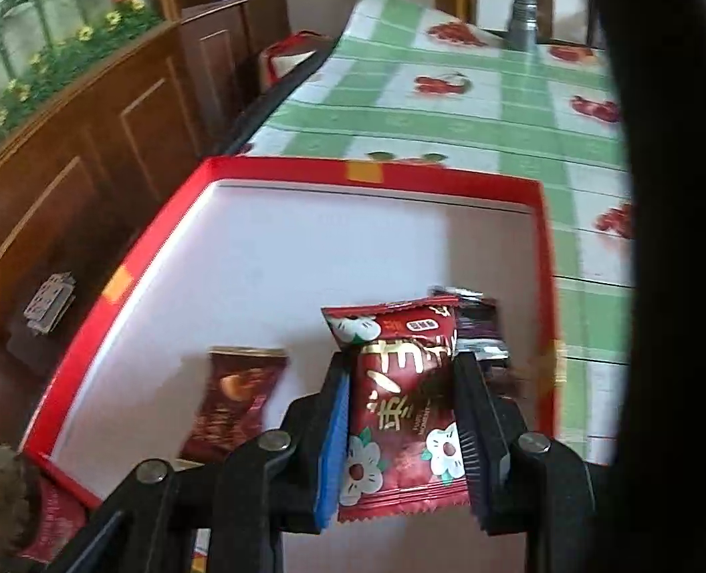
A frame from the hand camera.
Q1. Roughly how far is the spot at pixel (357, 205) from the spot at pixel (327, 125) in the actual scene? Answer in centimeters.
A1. ~14.3 centimeters

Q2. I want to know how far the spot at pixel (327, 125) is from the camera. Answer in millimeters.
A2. ~389 millimeters

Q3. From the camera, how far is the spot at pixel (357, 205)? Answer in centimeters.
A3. ~29.3 centimeters

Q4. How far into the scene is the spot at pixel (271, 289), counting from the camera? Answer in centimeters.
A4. ~25.4 centimeters

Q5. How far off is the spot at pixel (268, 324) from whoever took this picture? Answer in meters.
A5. ~0.237 meters

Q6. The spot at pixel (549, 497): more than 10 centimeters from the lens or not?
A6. No

